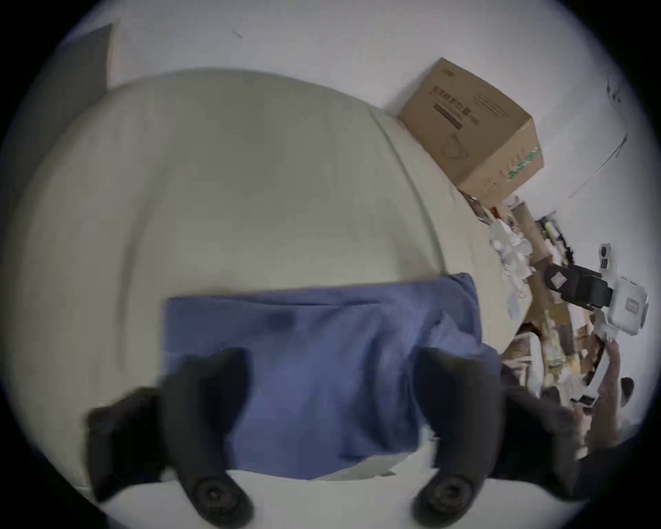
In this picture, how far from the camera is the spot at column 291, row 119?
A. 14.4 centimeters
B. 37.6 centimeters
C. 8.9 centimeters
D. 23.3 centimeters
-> B.
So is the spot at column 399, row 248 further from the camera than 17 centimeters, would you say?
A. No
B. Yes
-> B.
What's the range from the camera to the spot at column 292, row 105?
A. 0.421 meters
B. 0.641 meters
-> A.
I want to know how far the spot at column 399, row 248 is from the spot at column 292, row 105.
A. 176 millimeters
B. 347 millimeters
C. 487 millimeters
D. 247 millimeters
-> C.
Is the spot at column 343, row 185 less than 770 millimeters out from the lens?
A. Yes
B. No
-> A.
